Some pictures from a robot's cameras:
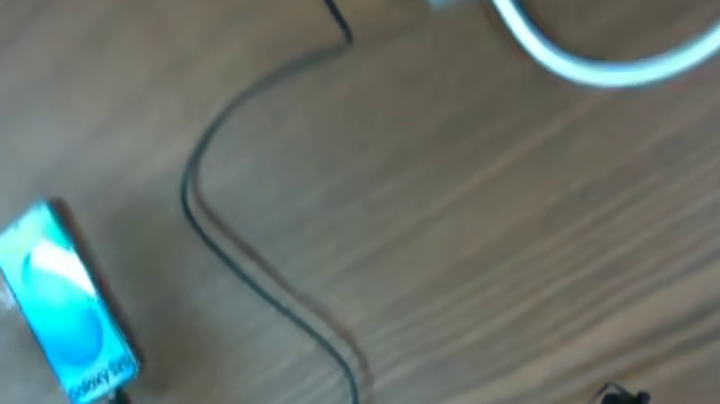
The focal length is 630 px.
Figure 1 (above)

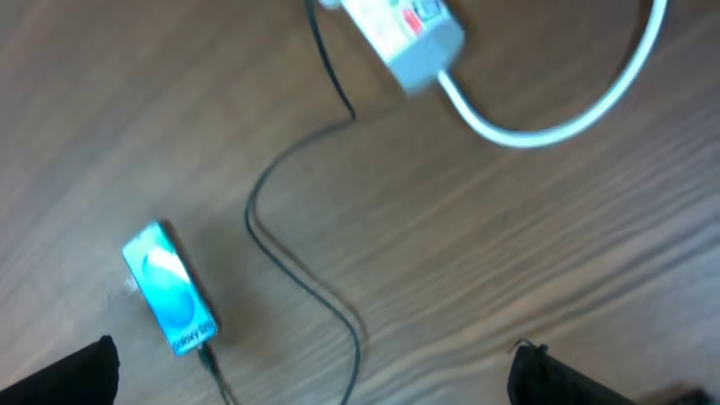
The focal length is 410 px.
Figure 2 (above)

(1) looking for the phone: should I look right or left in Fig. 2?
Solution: left
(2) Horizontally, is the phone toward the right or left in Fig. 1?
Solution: left
